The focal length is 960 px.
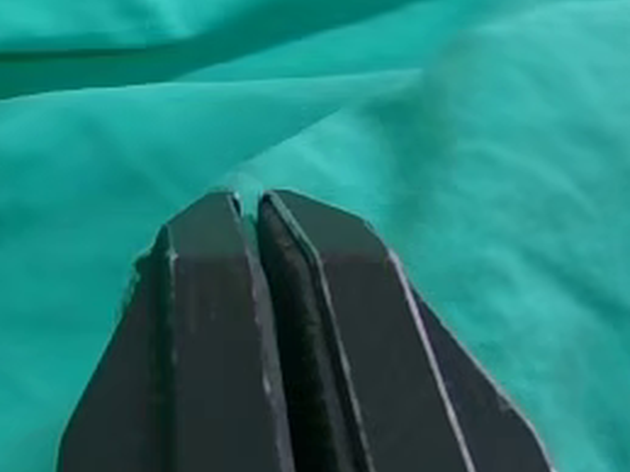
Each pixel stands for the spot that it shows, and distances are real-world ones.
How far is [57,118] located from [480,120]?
0.060m

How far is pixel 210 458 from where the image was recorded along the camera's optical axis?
0.061 metres

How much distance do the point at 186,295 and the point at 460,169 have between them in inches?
2.17

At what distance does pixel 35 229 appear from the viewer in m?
0.132

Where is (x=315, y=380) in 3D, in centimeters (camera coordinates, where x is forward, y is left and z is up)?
(6.9, 0.0, -1.0)

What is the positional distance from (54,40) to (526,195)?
0.247 feet

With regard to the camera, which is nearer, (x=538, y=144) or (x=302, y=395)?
(x=302, y=395)

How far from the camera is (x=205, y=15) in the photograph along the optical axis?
0.535 ft

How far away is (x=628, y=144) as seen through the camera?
0.128m

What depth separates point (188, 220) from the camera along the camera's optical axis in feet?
0.268

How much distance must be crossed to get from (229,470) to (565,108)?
0.267 feet

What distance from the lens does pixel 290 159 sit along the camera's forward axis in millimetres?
132

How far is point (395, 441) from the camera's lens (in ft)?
0.212

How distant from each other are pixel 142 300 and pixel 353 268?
1.7 centimetres

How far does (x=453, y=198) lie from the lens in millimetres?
116

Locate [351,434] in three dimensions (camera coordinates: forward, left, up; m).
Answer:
(0.065, -0.002, -0.013)

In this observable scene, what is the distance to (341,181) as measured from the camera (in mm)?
125

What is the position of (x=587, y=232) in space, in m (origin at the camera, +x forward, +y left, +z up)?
(0.119, -0.031, 0.001)
